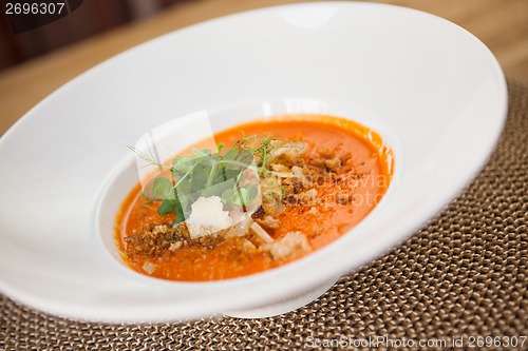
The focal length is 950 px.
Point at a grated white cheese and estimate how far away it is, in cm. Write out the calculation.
Position in the image: (207, 217)
Endpoints: (188, 228), (223, 207)
Apparent size = √((223 - 188)² + (228 - 207)²) = 41 px
Real size ≈ 1.8 cm
Depth = focal length × real size / apparent size = 950 × 1.8 / 41 = 41.7 cm
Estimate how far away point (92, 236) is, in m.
0.429
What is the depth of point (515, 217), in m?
0.430
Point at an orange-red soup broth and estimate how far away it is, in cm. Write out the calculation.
Position in the image: (299, 216)
Endpoints: (130, 267), (390, 151)
Apparent size = √((390 - 130)² + (267 - 151)²) = 285 px
Real size ≈ 13.0 cm
Depth = focal length × real size / apparent size = 950 × 13.0 / 285 = 43.3 cm
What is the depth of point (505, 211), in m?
0.436
